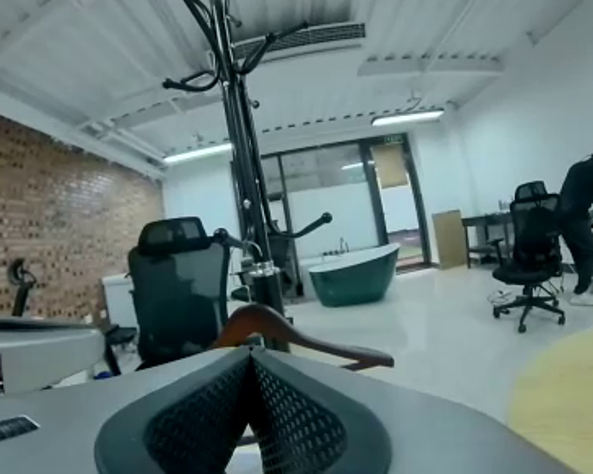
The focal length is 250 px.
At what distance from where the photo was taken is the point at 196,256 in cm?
111.1

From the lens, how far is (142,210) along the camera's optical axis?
3.33m

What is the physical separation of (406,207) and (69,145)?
17.120ft

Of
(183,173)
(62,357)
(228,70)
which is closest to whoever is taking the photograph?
(62,357)

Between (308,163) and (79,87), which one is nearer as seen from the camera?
(79,87)

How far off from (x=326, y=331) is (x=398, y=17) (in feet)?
11.12

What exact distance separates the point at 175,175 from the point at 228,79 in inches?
170.75

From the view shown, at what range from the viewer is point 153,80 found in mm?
2096

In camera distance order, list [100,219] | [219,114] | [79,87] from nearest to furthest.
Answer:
[79,87] < [100,219] < [219,114]

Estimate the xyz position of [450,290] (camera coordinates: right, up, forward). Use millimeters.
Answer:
(1969, -693, 2976)

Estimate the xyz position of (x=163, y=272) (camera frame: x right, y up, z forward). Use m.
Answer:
(-0.621, -0.179, 1.055)

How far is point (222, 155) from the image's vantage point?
421.6cm

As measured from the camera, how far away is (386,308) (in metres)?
2.92

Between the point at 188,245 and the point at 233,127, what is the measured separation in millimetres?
806

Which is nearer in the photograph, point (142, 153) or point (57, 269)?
point (57, 269)

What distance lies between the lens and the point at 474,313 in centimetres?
218.9

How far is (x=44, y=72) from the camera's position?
1334mm

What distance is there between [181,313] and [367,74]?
3.15 metres

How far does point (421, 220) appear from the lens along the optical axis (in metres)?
4.38

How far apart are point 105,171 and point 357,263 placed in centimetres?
356.1

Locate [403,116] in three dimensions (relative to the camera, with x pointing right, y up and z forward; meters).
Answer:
(1.663, 1.776, 3.430)

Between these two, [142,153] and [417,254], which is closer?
[142,153]

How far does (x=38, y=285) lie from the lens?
148.5 centimetres
